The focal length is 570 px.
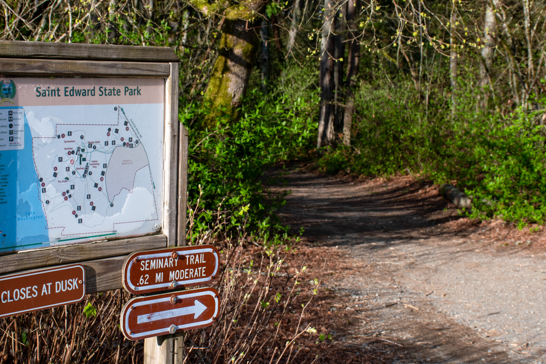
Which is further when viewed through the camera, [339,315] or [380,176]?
[380,176]

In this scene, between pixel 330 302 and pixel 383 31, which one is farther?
pixel 383 31

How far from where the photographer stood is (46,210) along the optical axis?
189cm

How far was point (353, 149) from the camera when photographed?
1895cm

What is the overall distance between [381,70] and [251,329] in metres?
15.9

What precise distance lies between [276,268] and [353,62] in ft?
54.2

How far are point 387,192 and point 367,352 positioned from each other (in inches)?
403

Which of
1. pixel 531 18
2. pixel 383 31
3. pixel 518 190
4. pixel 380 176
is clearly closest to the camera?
pixel 518 190

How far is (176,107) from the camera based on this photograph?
7.36 ft

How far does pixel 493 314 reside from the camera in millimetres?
6041

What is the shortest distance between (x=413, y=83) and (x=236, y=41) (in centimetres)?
930

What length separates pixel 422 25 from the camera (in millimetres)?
6587

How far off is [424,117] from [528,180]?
5.63 metres

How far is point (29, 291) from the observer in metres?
1.84

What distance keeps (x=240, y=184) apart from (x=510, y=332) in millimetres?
3402

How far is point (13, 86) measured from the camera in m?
1.82

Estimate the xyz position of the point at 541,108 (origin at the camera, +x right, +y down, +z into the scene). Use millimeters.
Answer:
(4582, -1259, 9988)

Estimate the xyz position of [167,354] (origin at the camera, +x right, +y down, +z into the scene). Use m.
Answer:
(-0.41, 0.67, 2.21)

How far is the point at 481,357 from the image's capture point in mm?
4893

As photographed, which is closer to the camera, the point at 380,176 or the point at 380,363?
the point at 380,363

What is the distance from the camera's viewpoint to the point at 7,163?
182cm

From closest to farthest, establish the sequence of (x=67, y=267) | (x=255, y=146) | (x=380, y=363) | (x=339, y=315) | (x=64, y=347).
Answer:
(x=67, y=267)
(x=64, y=347)
(x=380, y=363)
(x=339, y=315)
(x=255, y=146)

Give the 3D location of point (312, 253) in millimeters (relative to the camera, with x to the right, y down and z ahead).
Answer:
(559, 1016, 8190)
